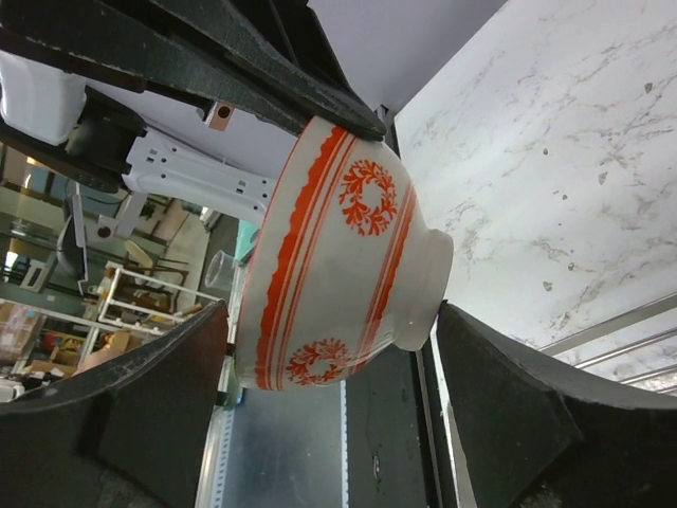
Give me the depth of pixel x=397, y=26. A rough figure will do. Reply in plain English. It's about 65 cm away.
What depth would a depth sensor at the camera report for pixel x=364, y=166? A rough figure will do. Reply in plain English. It's 13 cm away.
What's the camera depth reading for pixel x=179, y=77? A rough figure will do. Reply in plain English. Somewhere near 14 cm.
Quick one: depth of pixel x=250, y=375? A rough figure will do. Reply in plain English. Maybe 13 cm.
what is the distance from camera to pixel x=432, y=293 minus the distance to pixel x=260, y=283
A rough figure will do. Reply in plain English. About 2 cm further away.
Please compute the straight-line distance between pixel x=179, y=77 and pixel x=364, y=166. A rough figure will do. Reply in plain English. About 7 cm, straight-line.
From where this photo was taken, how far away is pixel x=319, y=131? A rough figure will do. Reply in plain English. Approximately 13 cm.
